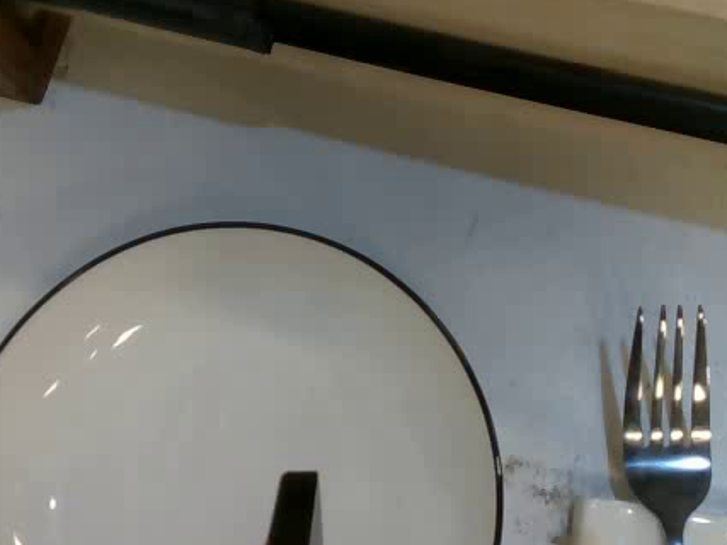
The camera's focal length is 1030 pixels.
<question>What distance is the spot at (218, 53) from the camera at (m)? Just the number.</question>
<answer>0.400</answer>
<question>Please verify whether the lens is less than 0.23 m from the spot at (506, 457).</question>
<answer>nope</answer>
